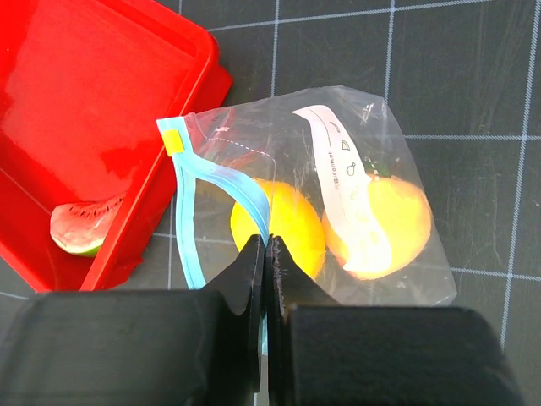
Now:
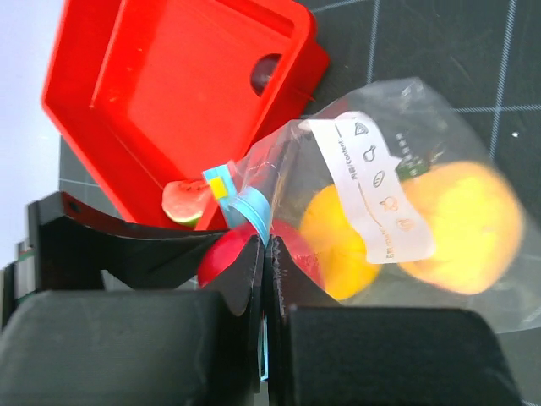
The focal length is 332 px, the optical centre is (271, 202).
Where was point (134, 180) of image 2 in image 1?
[10, 205]
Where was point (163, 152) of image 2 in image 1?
[47, 171]
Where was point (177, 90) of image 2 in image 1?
[62, 100]
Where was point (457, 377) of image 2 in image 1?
on the gripper
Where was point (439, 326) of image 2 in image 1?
on the gripper
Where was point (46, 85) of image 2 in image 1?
out of view
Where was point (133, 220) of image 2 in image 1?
[11, 255]
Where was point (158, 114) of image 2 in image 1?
[38, 127]
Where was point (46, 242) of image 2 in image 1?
moved
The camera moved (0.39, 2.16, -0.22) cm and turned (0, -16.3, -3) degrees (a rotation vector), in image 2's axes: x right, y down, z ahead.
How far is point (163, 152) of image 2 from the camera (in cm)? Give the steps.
Same point in image 1: (47, 171)
Lens distortion: small
With the camera's turn undone = (47, 171) rotated by (0, 16.3, 3) degrees = (167, 167)
Disparity in y = 167 - 152 = 15 px
Pixels from centre = 167 - 202 = -35 px
Depth = (focal length * move down - pixels from centre * move ahead) / disparity = (332 * 2.16 - (-35) * (-0.22)) / 15 = (717.12 - 7.7) / 15 = 709.42 / 15 = 47.3 cm
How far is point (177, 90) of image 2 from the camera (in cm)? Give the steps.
Same point in image 1: (62, 100)
Lens distortion: small
With the camera's turn undone = (62, 100) rotated by (0, 16.3, 3) degrees = (181, 105)
Disparity in y = 105 - 90 = 15 px
Pixels from centre = 105 - 202 = -97 px
Depth = (focal length * move down - pixels from centre * move ahead) / disparity = (332 * 2.16 - (-97) * (-0.22)) / 15 = (717.12 - 21.34) / 15 = 695.78 / 15 = 46.4 cm
